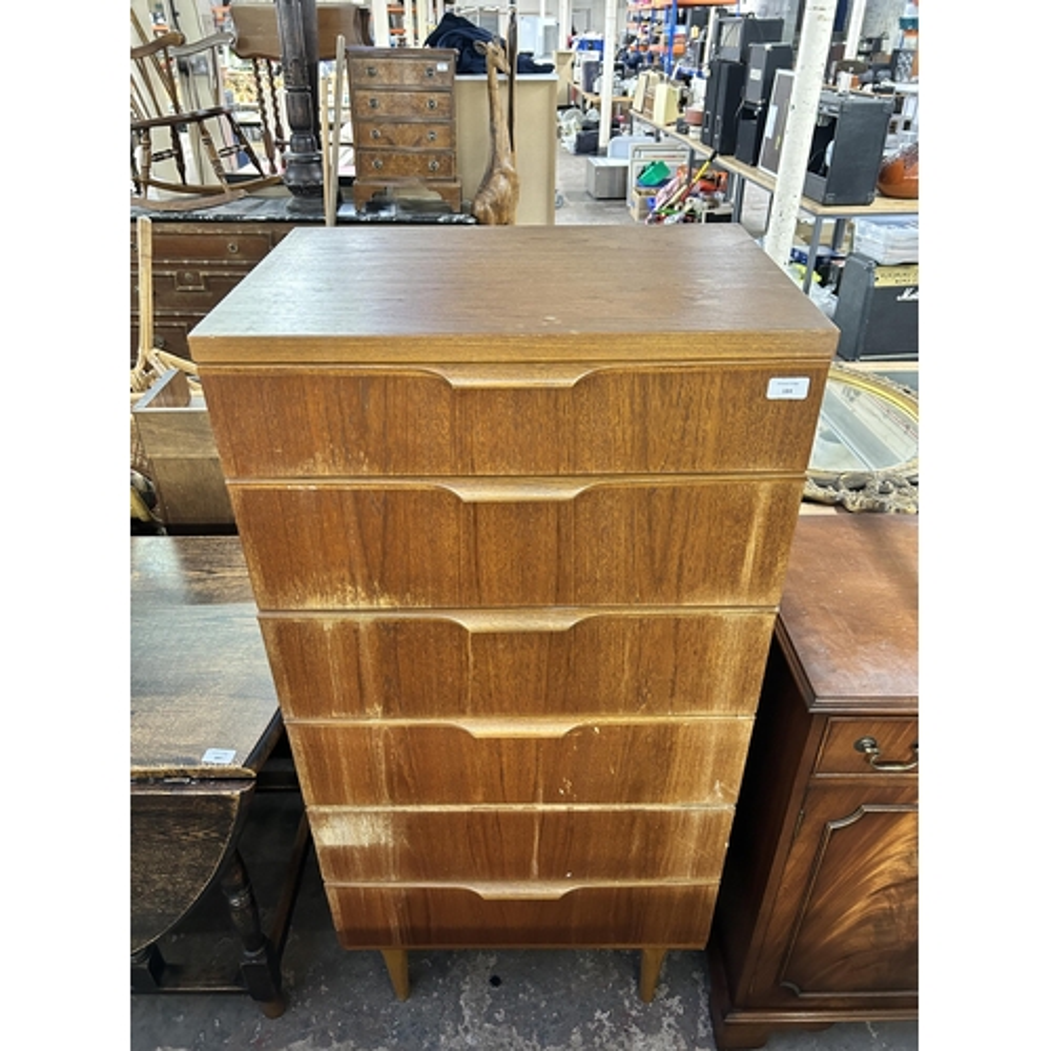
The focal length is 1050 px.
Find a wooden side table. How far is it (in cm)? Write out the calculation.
Position in the image: (198, 759)
Edge pixels: (190, 537), (207, 991)
Size in the image = sqrt((207 - 190)^2 + (991 - 537)^2) = 454 px
Actual size: about 63.1 cm
Distance from the camera = focal length * actual size / size in the image = 1050 * 63.1 / 454 = 145.9 cm
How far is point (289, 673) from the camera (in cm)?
126.7
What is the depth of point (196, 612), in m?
1.62
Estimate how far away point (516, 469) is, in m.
1.11
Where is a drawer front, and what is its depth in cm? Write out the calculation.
Position in the image: (509, 419)
Edge pixels: (215, 419), (816, 419)
Size in the image = 816 - 215 = 601 px
Actual size: about 62.3 cm
Distance from the camera = focal length * actual size / size in the image = 1050 * 62.3 / 601 = 108.8 cm
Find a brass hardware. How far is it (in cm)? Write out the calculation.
Position in the image: (877, 761)
Edge pixels: (854, 745), (915, 768)
Size in the image = sqrt((915 - 854)^2 + (768 - 745)^2) = 65 px
Actual size: about 8.1 cm
Distance from the camera = focal length * actual size / size in the image = 1050 * 8.1 / 65 = 130.8 cm
